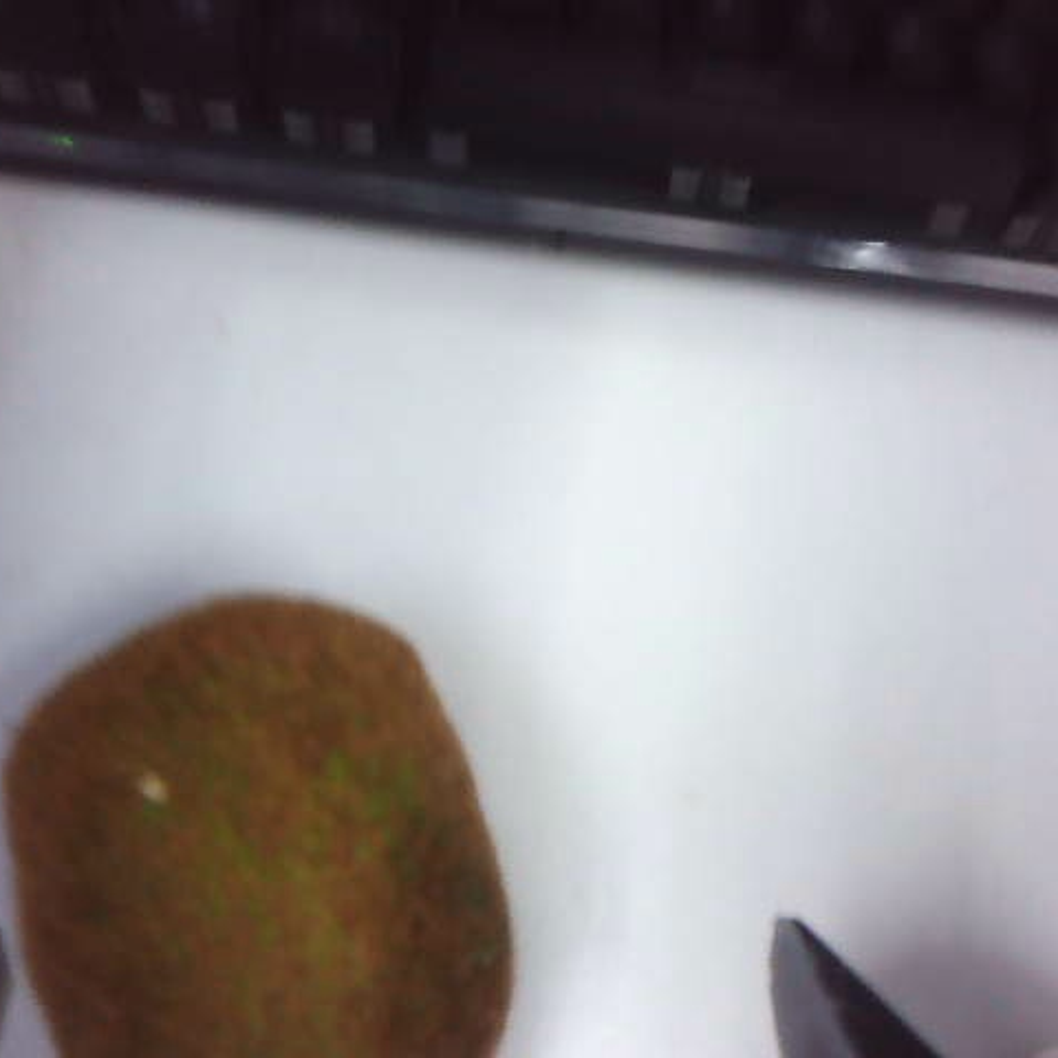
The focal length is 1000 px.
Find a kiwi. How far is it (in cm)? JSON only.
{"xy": [256, 876], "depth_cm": 10.6}
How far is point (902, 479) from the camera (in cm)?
20.4
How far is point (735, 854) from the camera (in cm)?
17.0
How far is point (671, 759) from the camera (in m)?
0.173
